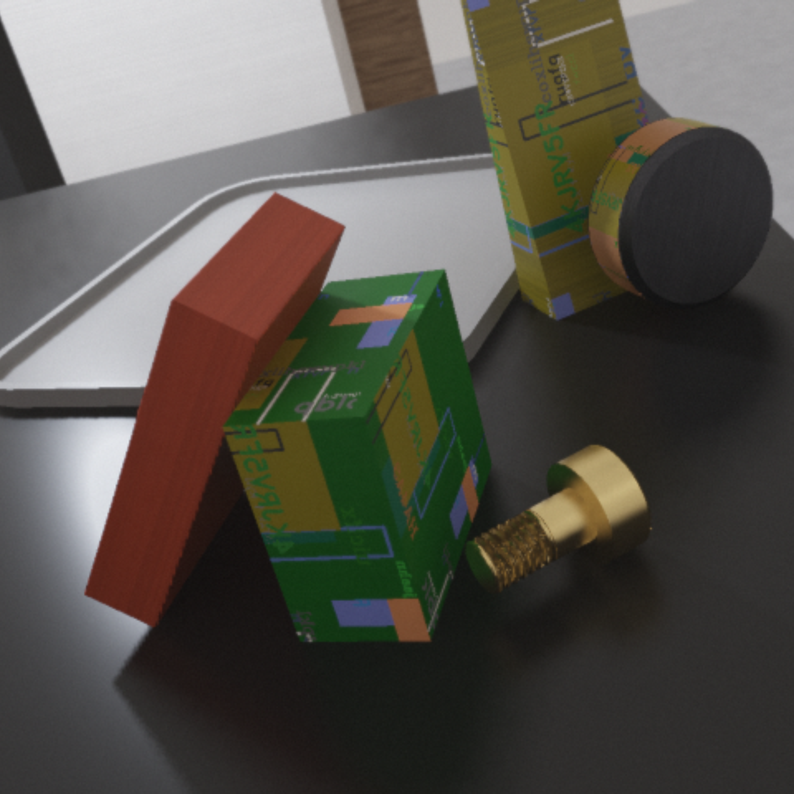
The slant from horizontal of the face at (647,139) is 17 deg.
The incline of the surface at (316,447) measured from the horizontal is 90 deg.
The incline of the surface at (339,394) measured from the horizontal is 0 deg.
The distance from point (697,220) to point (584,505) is 195 mm.
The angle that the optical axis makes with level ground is 27 deg.
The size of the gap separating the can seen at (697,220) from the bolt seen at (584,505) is 142 mm.
